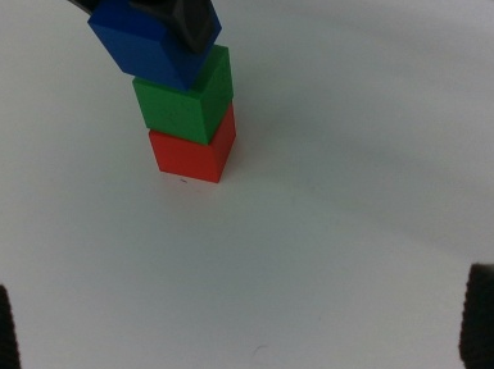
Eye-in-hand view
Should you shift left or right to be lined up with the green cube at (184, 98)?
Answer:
Left
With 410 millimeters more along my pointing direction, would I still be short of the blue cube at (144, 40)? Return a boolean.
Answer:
False
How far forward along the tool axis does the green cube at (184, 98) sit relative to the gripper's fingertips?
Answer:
About 27.5 centimeters
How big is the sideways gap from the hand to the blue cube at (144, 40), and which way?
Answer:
Left 4.6 centimeters
